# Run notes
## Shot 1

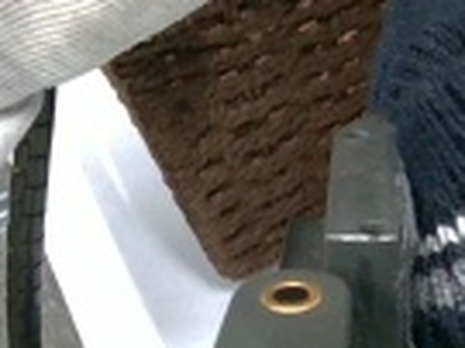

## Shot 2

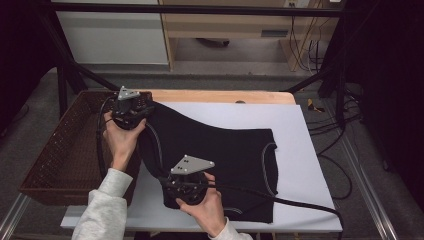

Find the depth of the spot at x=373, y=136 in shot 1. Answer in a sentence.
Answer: That's 9.7 cm.
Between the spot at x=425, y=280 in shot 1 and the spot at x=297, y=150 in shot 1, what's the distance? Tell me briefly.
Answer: Looks like 16.9 cm.
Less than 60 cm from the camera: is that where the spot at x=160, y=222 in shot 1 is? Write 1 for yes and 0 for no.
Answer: 1
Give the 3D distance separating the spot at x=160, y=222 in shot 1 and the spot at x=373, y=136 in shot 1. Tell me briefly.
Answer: Around 22.9 cm, point to point.
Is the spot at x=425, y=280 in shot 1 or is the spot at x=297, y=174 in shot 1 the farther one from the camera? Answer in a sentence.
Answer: That would be the spot at x=297, y=174 in shot 1.
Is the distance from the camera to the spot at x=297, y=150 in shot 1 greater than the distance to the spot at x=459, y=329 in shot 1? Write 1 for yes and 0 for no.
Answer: 1
